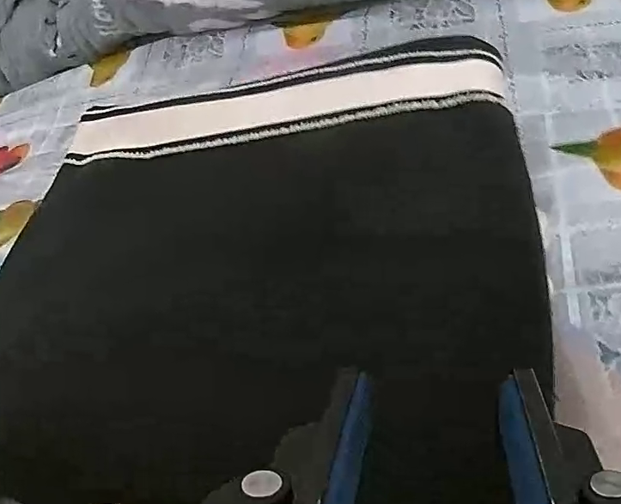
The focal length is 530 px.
Depth estimate for point (x=601, y=320), please. Tell me briefly. -> Seen from the camera, point (x=601, y=320) lies at a depth of 18.8 centimetres.
How far from the camera would you say point (x=461, y=78) is? Tell me briefly. -> In camera coordinates, point (x=461, y=78) has a depth of 23.7 centimetres.
How far away from the viewer does point (x=57, y=413) sit? Tell me briefly. -> Point (x=57, y=413) is at a depth of 20.4 centimetres.
Which is farther from the spot the photo was taken from, point (x=332, y=6) or point (x=243, y=317)? Tell me briefly. -> Out of point (x=332, y=6) and point (x=243, y=317), the one further from the camera is point (x=332, y=6).
For this image, determine the depth of point (x=151, y=416). Tell me briefly. -> Along the camera's viewing axis, point (x=151, y=416) is 18.5 centimetres out.
